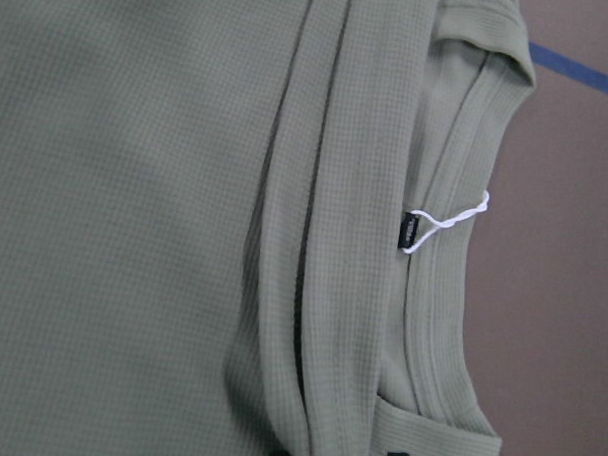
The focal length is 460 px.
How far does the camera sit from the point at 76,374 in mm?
148

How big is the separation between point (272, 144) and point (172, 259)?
0.187 ft

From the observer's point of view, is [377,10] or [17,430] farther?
[377,10]

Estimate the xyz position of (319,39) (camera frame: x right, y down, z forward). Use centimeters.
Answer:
(0.6, -7.6, 18.7)

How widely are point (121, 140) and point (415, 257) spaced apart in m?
0.119

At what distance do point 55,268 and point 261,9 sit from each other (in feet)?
0.402

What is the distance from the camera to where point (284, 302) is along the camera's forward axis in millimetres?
164

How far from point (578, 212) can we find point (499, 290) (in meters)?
0.059

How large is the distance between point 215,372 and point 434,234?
0.101 meters

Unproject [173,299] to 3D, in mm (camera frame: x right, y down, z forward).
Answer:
(-45, 25, 160)

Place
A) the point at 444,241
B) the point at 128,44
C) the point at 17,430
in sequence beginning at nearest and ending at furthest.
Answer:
1. the point at 17,430
2. the point at 128,44
3. the point at 444,241

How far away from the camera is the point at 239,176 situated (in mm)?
171

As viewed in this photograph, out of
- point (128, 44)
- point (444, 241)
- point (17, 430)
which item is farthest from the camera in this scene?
point (444, 241)

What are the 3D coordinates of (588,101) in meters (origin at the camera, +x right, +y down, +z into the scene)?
(0.138, -0.061, 0.226)

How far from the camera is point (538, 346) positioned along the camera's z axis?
19.9 cm

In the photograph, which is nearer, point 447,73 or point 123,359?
point 123,359

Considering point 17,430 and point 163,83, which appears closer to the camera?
point 17,430

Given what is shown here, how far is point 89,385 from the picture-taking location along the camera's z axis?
0.486 feet

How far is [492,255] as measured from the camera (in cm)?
19.8

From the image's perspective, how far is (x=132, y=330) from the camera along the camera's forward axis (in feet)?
0.503

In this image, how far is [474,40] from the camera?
20.3 cm

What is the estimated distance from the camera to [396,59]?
0.191m

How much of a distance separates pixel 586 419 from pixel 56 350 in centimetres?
21.3
